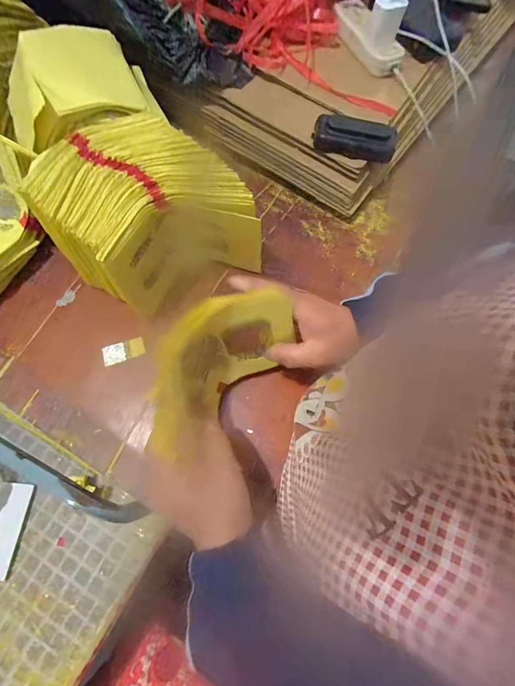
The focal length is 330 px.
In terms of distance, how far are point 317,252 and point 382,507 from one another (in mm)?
382

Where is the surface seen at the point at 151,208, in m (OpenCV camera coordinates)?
(-0.109, -0.138, 0.336)

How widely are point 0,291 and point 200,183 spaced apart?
0.995ft

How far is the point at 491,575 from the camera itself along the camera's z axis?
118 mm

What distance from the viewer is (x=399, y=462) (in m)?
0.167

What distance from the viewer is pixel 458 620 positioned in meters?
0.113

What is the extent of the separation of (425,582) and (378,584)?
0.019 metres

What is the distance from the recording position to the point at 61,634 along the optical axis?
1.691 feet

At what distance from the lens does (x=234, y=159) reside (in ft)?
1.683

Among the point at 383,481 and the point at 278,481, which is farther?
the point at 278,481

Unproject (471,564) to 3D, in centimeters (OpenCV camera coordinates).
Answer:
(8.1, 8.4, 12.3)

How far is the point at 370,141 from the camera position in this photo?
1.384 ft

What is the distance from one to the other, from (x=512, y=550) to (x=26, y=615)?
714mm

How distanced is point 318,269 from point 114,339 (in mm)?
293

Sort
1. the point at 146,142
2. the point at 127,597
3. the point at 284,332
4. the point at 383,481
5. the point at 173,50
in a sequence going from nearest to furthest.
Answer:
the point at 383,481
the point at 284,332
the point at 146,142
the point at 173,50
the point at 127,597

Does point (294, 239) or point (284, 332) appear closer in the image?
point (284, 332)

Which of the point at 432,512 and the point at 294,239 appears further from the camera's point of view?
the point at 294,239

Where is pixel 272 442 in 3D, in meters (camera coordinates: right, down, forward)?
(0.017, 0.115, 0.377)

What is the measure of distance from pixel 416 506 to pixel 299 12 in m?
0.635

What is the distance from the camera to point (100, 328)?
1.396 feet

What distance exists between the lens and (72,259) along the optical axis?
39.5 centimetres

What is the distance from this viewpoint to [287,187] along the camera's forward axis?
50.2cm

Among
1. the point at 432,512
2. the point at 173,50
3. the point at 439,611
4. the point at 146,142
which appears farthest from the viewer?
the point at 173,50
